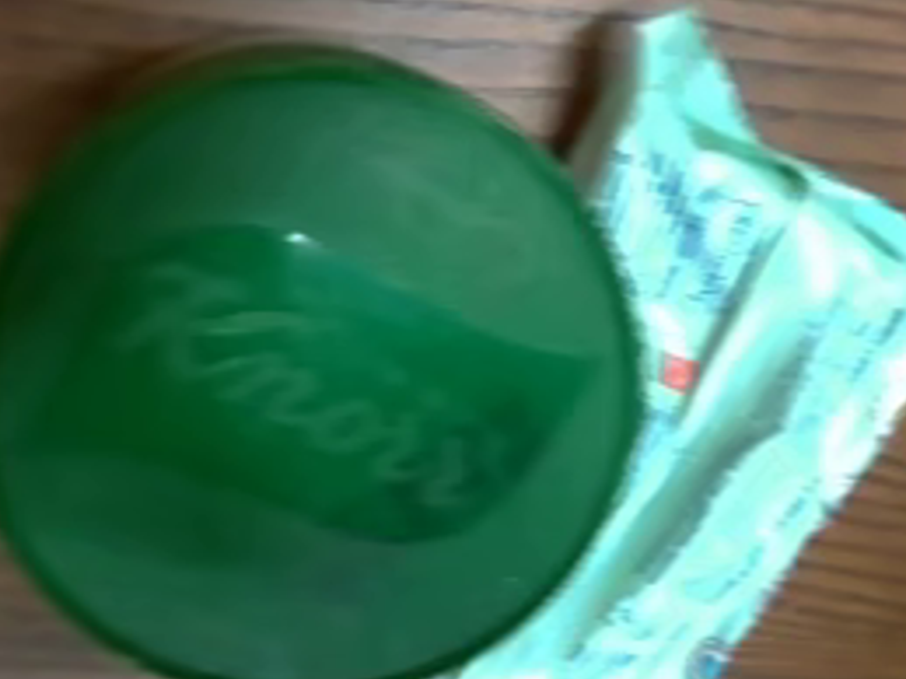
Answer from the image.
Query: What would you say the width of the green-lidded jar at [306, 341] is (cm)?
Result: 6.3
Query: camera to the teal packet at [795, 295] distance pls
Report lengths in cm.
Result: 17.7
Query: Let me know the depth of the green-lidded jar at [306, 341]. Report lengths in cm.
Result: 10.8
